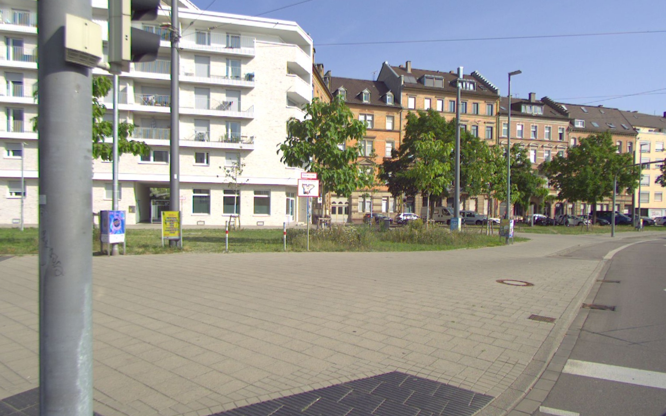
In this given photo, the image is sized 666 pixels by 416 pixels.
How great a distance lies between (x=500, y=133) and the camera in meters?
65.3

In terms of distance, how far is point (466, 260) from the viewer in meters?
13.1

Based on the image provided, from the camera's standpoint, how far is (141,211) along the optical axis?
41.2 metres

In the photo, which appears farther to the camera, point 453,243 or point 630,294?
point 453,243

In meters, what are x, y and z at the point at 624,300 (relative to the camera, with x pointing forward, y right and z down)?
(8.22, 5.44, 1.66)

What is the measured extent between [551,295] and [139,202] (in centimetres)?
3790

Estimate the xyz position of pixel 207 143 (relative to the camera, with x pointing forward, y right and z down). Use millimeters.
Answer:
(37420, -11138, -5436)

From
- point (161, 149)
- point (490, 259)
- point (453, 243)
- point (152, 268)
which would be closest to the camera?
point (152, 268)

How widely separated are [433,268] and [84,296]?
784 centimetres

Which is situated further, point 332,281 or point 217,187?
point 217,187

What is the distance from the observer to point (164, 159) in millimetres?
37298

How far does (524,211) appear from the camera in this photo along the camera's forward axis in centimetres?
6693

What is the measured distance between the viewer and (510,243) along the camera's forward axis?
2114 centimetres

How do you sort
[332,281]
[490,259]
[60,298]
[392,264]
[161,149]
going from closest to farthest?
[60,298]
[332,281]
[392,264]
[490,259]
[161,149]

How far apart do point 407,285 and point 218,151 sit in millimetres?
32735

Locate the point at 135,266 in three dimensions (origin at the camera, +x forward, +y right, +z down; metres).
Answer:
(9.68, -4.59, 1.32)

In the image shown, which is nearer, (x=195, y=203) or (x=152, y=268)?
(x=152, y=268)

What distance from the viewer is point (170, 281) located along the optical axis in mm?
7846

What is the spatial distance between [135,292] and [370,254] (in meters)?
8.00

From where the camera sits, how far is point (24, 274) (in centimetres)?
836

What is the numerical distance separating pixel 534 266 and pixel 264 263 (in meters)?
7.72

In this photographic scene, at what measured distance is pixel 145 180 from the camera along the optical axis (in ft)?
125

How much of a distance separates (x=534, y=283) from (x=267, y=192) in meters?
38.7
